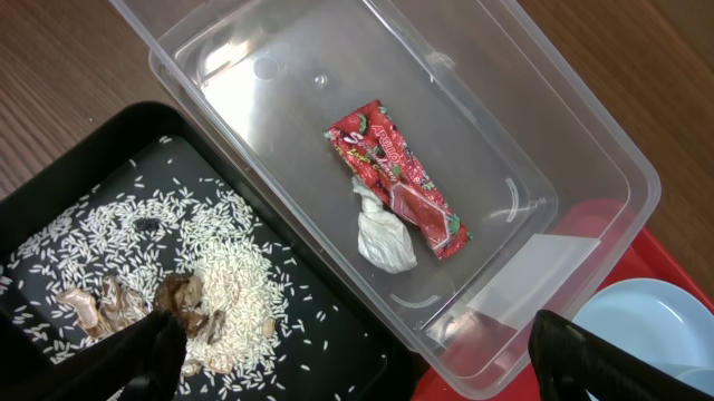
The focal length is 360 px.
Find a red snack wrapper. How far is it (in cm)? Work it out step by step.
Position in the image: (365, 137)
Edge pixels: (350, 115), (450, 256)
Span in the image = sqrt((450 - 350)^2 + (256 - 115)^2) = 173 px
Real span ≈ 13.5 cm
Depth = focal length * real span / span in the image = 360 * 13.5 / 173 = 28.1 cm
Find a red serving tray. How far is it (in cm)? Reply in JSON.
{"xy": [648, 261], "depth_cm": 32.8}
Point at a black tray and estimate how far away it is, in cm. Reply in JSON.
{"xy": [363, 362], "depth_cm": 27.6}
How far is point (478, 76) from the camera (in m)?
0.295
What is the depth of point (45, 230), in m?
0.250
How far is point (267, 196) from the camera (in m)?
0.271
